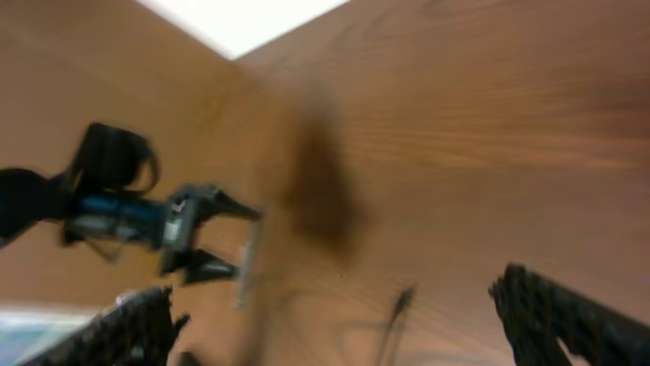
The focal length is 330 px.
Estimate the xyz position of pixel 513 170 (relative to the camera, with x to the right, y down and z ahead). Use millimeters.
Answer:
(182, -11, 311)

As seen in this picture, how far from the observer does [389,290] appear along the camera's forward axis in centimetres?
37.3

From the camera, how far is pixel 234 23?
86.8 cm

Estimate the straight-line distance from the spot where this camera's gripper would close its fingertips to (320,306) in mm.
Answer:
375

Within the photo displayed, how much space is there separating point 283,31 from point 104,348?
85.7 centimetres

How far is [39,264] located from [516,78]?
1043 mm

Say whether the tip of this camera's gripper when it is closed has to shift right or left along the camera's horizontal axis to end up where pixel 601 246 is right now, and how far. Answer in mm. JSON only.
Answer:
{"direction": "right", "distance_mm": 212}

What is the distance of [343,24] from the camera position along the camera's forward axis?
2.038ft

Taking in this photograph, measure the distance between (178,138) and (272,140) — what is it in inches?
14.77

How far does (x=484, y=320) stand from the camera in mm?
290

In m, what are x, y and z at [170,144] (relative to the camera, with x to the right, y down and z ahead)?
(-0.416, -0.100, 0.901)

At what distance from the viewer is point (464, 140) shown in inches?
14.15

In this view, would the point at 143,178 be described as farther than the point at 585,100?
Yes

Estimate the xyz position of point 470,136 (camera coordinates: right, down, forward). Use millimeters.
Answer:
(161, -48, 356)

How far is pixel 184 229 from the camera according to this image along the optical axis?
0.354 metres

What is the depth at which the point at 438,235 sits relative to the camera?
349 millimetres

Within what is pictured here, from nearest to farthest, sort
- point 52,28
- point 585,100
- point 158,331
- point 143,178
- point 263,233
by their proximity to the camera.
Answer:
point 158,331, point 585,100, point 143,178, point 263,233, point 52,28

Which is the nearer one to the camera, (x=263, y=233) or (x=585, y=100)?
(x=585, y=100)

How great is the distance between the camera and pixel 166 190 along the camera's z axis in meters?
0.906

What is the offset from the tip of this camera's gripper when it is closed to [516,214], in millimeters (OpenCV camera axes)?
(177, -5, 203)

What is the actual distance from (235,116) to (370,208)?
588 millimetres

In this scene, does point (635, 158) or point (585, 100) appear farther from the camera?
point (585, 100)

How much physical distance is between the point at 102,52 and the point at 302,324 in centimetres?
79.1

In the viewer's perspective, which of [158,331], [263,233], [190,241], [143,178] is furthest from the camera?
[263,233]

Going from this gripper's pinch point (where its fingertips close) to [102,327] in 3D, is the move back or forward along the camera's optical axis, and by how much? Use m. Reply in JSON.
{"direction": "back", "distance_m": 0.026}

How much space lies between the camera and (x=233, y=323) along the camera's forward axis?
590 millimetres

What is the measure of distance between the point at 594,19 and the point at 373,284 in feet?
1.122
